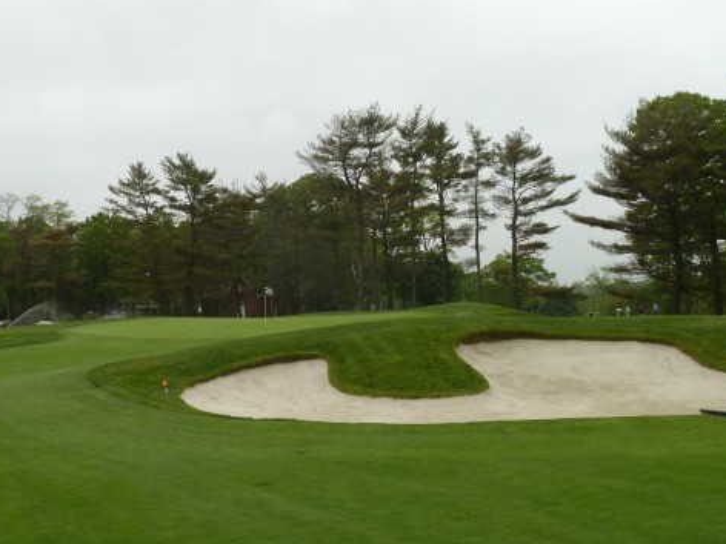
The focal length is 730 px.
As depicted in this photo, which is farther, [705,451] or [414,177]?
[414,177]

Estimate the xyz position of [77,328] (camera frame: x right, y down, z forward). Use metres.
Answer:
(-18.41, 3.62, 46.17)

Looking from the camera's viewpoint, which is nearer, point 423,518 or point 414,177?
point 423,518

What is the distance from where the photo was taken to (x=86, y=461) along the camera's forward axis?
31.4 ft

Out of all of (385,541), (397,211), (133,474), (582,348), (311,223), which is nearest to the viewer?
(385,541)

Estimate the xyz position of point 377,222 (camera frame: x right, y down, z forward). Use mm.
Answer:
(1267, -4425, 64433)

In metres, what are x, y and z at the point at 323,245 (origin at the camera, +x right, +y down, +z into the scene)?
(-4.30, -2.94, 79.19)

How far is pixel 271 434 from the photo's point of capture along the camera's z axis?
12.8 meters

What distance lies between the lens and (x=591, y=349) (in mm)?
23083

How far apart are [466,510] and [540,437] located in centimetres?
550

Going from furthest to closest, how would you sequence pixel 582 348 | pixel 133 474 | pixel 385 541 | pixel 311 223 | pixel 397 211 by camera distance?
pixel 311 223 > pixel 397 211 > pixel 582 348 > pixel 133 474 > pixel 385 541

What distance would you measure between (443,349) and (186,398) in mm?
7664

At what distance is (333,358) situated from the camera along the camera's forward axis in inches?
821

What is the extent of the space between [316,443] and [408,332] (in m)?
11.3

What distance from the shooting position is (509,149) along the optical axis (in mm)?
59631

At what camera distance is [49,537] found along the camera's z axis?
6.07 metres

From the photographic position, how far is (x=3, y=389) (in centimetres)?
1763

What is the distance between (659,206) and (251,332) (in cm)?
2974

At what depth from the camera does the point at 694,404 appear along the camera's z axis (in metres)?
18.1

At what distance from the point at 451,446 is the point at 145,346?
2420cm

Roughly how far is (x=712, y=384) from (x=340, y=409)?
1064 cm

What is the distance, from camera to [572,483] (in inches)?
312

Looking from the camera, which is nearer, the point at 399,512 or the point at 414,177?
the point at 399,512
